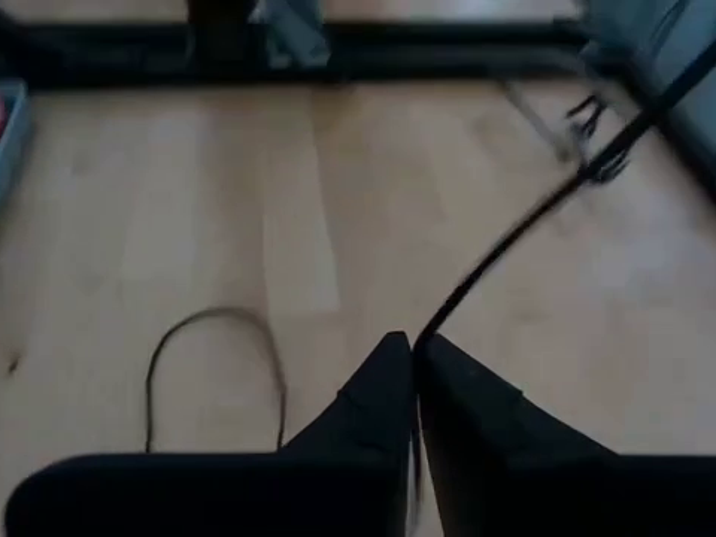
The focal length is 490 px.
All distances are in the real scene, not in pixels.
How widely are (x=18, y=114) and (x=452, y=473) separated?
15.21 inches

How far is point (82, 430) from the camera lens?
240mm

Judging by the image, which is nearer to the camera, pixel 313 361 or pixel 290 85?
pixel 313 361

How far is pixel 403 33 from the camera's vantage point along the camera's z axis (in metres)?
0.451

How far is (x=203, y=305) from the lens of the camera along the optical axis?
287 mm

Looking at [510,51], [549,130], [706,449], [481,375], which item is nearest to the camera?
[481,375]

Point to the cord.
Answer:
(533, 218)

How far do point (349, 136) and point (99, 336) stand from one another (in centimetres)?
23.0

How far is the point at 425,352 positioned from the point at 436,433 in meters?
0.015

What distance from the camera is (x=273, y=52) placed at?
40.2cm

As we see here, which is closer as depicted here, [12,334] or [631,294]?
[12,334]

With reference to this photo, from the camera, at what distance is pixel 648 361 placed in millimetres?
290

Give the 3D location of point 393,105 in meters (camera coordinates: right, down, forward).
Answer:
(0.030, -0.140, 0.415)

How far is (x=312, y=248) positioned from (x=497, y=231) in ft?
0.430

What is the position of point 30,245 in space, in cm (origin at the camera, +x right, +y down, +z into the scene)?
(-20.3, -1.4, 30.1)

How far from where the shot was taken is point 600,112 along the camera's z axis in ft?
1.287

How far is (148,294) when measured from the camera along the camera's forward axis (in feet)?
0.943

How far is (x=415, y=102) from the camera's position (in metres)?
0.420
